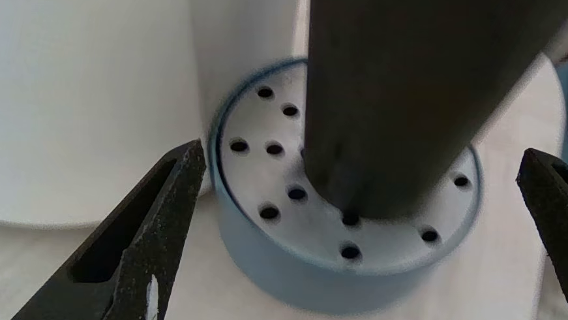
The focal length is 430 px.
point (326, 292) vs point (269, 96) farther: Point (269, 96).
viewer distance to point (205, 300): 19.2 centimeters.
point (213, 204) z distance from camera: 22.2 centimeters.
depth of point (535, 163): 11.0 centimeters.
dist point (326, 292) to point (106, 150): 10.0 centimeters.
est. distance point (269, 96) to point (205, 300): 10.0 centimeters.
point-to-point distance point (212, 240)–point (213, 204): 2.0 centimeters.
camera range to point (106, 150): 15.9 centimeters.
